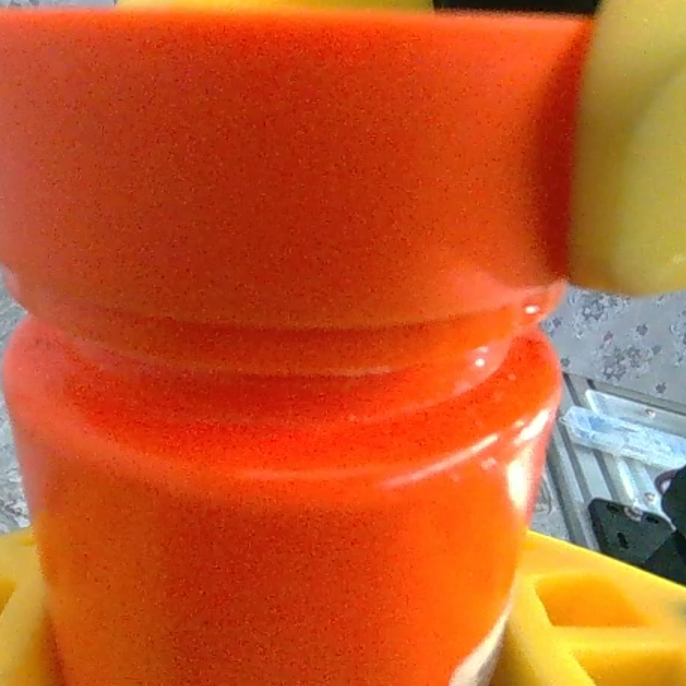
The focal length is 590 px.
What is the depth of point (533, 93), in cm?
3.9
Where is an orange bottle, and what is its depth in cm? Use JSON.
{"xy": [281, 257], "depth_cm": 4.1}
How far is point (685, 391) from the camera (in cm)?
68.1
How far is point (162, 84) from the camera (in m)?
0.037
